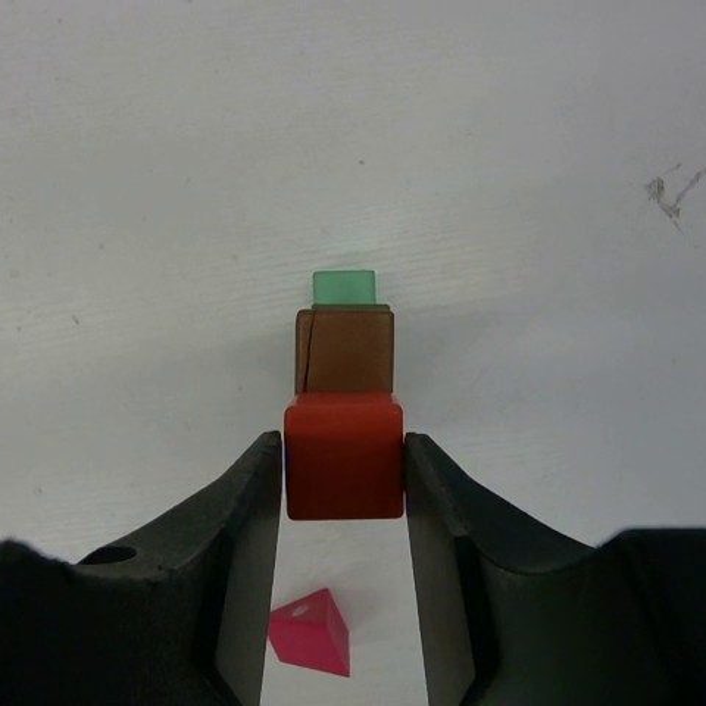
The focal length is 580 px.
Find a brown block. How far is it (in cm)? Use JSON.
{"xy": [343, 341], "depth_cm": 16.6}
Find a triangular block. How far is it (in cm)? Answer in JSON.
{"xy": [306, 628], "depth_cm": 28.7}
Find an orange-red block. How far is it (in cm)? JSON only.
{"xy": [343, 434], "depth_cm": 13.9}
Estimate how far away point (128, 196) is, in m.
0.296
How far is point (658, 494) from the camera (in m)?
0.317
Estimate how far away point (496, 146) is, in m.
0.299
